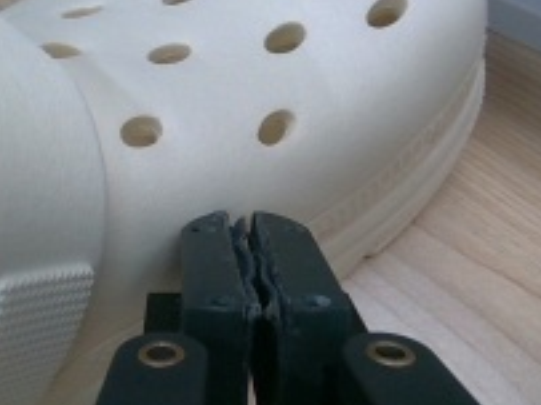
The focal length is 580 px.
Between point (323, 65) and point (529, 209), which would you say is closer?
point (323, 65)

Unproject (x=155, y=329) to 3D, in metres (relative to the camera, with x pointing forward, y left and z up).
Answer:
(0.082, 0.017, -0.018)

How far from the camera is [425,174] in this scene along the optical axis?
153 mm

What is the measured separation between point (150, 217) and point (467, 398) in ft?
0.161

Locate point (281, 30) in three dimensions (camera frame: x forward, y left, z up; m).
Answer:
(0.112, -0.002, 0.032)

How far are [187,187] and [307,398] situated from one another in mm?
36

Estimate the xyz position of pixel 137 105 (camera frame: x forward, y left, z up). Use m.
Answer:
(0.090, 0.021, 0.015)

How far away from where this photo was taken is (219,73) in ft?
0.326

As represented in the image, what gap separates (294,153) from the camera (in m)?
0.100

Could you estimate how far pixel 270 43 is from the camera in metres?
0.112

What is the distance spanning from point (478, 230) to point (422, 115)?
0.204ft

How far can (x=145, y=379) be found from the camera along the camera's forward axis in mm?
63

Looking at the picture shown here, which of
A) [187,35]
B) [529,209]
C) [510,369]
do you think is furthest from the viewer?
[529,209]

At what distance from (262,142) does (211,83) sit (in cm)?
1.3

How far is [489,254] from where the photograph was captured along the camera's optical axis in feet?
0.549

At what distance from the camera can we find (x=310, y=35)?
10.9 centimetres

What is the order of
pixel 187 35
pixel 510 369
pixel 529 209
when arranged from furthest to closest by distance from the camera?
1. pixel 529 209
2. pixel 510 369
3. pixel 187 35

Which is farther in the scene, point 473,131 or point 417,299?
point 473,131

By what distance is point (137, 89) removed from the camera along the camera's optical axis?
0.092 metres

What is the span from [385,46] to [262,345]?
0.195ft

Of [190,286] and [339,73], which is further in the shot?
[339,73]

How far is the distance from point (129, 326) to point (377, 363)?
43mm

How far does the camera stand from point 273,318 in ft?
0.259
